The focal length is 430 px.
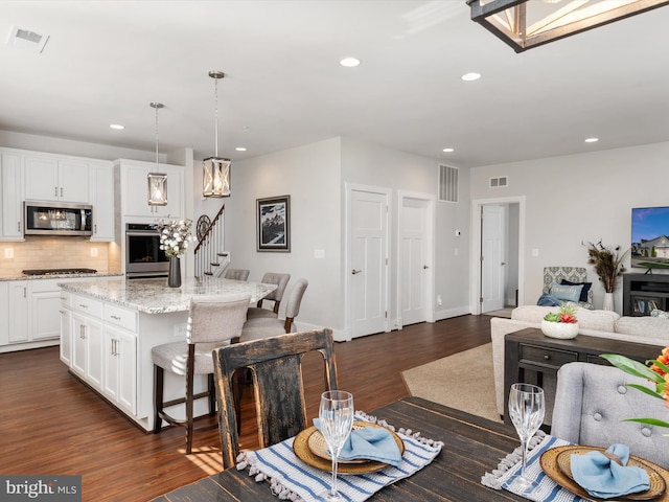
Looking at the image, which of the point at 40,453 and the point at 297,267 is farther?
the point at 297,267

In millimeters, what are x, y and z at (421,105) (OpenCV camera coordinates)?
(900, -1503, 4465)

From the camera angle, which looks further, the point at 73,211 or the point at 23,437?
the point at 73,211

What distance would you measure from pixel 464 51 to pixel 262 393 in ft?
9.67

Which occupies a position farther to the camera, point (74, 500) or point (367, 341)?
point (367, 341)

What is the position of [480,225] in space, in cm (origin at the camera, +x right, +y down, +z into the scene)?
(276, -49, 820)

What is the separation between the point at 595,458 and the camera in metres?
1.01

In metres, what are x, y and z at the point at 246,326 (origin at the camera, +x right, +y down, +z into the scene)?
(-0.76, 0.65, 3.71)

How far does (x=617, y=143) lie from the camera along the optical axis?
6176 mm

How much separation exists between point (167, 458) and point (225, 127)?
12.7ft

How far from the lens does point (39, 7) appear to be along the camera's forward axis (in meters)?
2.66

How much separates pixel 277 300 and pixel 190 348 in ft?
5.69

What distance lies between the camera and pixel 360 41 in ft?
10.1

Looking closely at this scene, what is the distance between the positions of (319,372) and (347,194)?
97.7 inches

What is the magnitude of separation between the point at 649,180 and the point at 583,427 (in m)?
6.34

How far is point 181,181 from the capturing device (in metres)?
6.59

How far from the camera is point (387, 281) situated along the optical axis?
21.3 feet

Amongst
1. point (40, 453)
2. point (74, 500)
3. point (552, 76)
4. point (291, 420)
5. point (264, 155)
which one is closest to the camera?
point (291, 420)

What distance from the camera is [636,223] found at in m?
6.20

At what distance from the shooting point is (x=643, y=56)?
3.30 metres

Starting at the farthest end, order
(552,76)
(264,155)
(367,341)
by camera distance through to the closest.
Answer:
(264,155) > (367,341) > (552,76)

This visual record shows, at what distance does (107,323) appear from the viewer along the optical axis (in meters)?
3.38

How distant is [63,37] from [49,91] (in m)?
1.34
